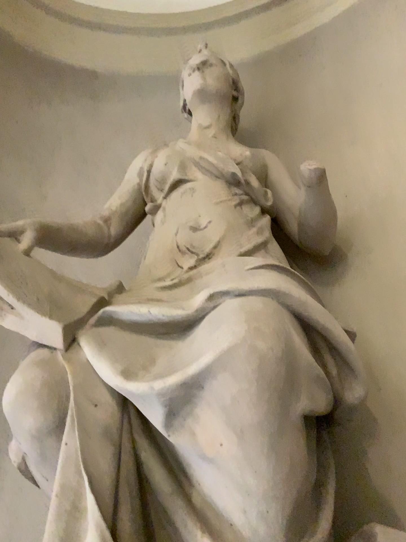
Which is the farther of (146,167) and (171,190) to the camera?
(146,167)

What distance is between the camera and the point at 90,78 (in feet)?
11.3

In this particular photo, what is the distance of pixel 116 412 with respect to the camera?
3.99 feet

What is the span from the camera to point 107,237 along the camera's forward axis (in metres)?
2.21

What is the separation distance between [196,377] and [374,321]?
1388 millimetres

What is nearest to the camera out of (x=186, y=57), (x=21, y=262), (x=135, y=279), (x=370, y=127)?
(x=21, y=262)

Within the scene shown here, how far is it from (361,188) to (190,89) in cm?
109

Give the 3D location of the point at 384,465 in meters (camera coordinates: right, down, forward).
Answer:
(0.76, 0.83, 1.91)

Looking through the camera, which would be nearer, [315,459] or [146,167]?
[315,459]

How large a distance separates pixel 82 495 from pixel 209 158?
152 cm

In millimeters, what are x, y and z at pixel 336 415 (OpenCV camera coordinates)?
(488, 535, 1667)

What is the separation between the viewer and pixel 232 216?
1960 millimetres

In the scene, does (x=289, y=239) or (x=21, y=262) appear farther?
(x=289, y=239)

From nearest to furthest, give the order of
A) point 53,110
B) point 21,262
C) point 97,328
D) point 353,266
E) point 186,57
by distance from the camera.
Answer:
1. point 97,328
2. point 21,262
3. point 353,266
4. point 53,110
5. point 186,57

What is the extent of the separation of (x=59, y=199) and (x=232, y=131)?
124 centimetres

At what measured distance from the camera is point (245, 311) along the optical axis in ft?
3.74

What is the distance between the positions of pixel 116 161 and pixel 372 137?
1677 mm

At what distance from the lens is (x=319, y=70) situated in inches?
119

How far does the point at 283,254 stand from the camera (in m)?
2.46

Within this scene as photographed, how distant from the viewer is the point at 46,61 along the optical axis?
3.37 m

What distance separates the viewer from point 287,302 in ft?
4.04

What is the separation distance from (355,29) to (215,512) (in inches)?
117

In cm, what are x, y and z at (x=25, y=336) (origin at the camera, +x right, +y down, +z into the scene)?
(-57, 21, 144)
